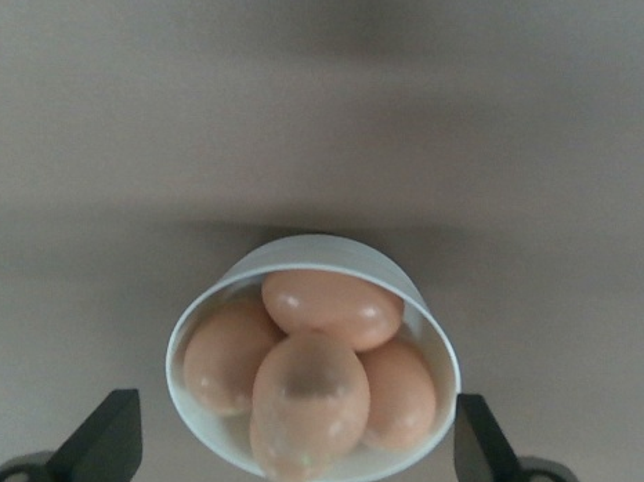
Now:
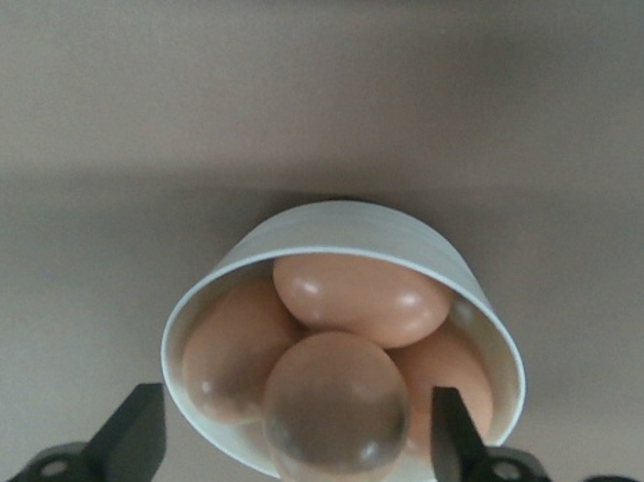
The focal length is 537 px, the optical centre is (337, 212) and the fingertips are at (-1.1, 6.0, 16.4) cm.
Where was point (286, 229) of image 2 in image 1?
[273, 254]
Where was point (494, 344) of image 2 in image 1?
[438, 354]
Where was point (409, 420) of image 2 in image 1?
[370, 411]
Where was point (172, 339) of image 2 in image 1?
[176, 342]
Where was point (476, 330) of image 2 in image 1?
[423, 342]
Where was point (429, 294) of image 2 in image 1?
[387, 308]
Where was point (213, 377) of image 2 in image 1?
[210, 374]
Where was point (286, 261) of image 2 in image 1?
[274, 278]
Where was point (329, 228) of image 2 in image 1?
[309, 253]
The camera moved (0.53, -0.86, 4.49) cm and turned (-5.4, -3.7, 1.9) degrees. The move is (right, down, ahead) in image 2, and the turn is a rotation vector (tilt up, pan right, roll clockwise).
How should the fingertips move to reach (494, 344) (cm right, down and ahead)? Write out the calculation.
Same point in image 1: (438, 354)
Lens distortion: small
With the camera's turn undone = (438, 354) rotated by (5.4, 3.7, -1.9) degrees = (476, 299)
Shift in y = 299 − 344 = -45 px
Pixels from centre = 299 − 212 = 87 px
Depth = (focal length × move down − pixels from centre × move ahead) ÷ shift = (537 × (-0.86) − 87 × 4.49) ÷ (-45) = (-461.82 − 390.63) ÷ (-45) = -852.45 ÷ (-45) = 18.9 cm
Right of the camera = (x − centre x) × depth ÷ focal length = (494 − 337) × 18.9 ÷ 537 = 5.5 cm
Down from the camera = (y − centre y) × depth ÷ focal length = (344 − 212) × 18.9 ÷ 537 = 4.6 cm
Offset = (right, down, depth) − fingertips = (5.5, 4.6, 18.9) − (-1.1, 6.0, 16.4) = (6.6, -1.4, 2.5) cm
Between the fingers? no
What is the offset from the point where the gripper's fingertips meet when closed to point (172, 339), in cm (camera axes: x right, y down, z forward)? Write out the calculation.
Same point in image 1: (176, 342)
Lens distortion: small
With the camera's turn undone = (176, 342) rotated by (5.4, 3.7, -1.9) degrees = (219, 292)
Shift in x = 219 − 172 = 47 px
Pixels from centre = 219 − 337 = -118 px
Depth = (focal length × move right − pixels from centre × move ahead) ÷ shift = (537 × 0.53 − (-118) × 4.49) ÷ 47 = (284.61 − (-529.82)) ÷ 47 = 814.43 ÷ 47 = 17.3 cm
Right of the camera = (x − centre x) × depth ÷ focal length = (172 − 337) × 17.3 ÷ 537 = -5.3 cm
Down from the camera = (y − centre y) × depth ÷ focal length = (339 − 212) × 17.3 ÷ 537 = 4.1 cm
Offset = (right, down, depth) − fingertips = (-5.3, 4.1, 17.3) − (-1.1, 6.0, 16.4) = (-4.2, -1.9, 0.9) cm
Between the fingers? maybe
